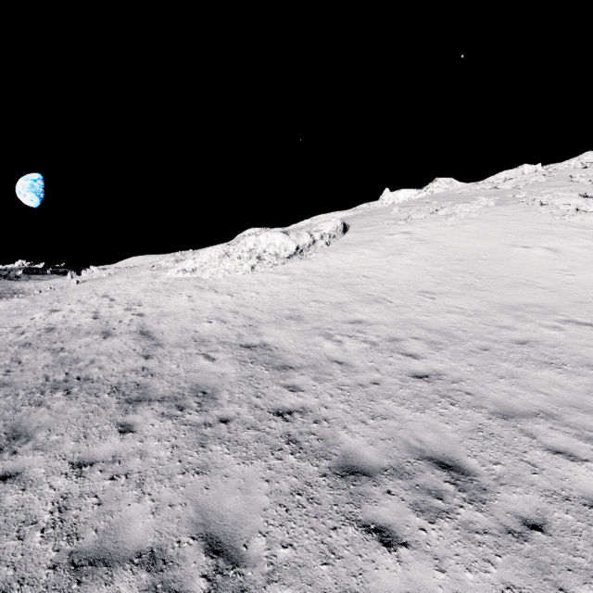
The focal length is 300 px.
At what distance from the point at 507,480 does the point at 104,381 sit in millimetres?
10496

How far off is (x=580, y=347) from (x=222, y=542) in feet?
36.8

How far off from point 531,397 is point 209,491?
25.3 ft

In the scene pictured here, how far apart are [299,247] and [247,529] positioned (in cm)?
1889

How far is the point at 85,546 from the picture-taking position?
438 centimetres

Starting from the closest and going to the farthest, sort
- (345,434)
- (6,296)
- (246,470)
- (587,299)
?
(246,470) < (345,434) < (587,299) < (6,296)

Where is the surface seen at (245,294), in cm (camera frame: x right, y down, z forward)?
(-305, -14, 1758)

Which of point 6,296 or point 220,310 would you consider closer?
point 220,310

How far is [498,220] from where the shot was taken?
865 inches

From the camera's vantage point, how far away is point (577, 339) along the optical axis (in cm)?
966

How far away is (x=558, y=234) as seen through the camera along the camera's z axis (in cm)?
1833

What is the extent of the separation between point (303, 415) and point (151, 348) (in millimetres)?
7306

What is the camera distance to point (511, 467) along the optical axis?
5465mm

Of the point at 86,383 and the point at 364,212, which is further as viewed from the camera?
the point at 364,212

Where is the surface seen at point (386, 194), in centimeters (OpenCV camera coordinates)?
(1201, -1361, 3941)

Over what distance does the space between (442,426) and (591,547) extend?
263 centimetres

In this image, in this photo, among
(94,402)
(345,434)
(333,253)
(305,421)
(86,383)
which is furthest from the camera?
(333,253)

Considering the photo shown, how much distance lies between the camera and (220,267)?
22.0m

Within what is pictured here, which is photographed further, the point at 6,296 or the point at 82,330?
the point at 6,296

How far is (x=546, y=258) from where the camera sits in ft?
52.5

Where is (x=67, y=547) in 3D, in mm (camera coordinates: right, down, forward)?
(-3387, 3702, 4379)

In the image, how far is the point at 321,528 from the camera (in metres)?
4.49

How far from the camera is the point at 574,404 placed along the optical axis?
707 centimetres
